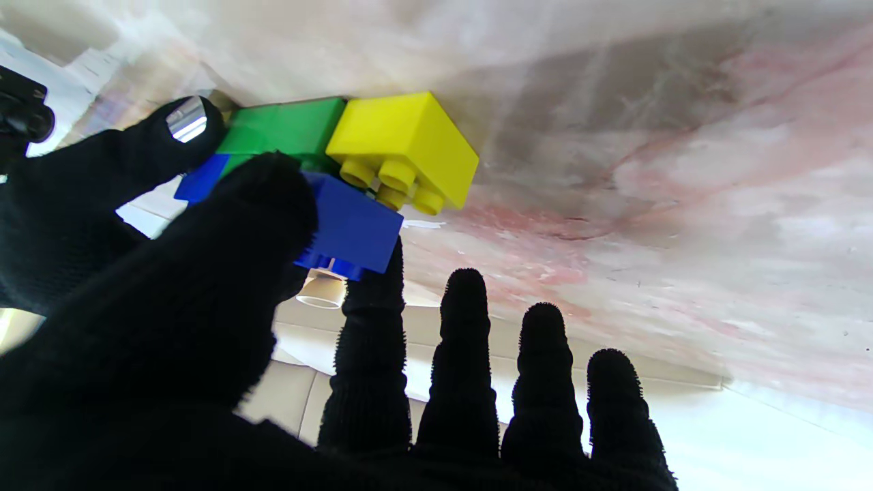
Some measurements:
Looking at the yellow brick @ (398, 142) and the small blue brick @ (198, 181), what sits nearer the lens is the yellow brick.
The yellow brick @ (398, 142) is approximately 4.4 cm in width.
The distance of the yellow brick @ (398, 142) from the small blue brick @ (198, 181) is about 8.6 cm.
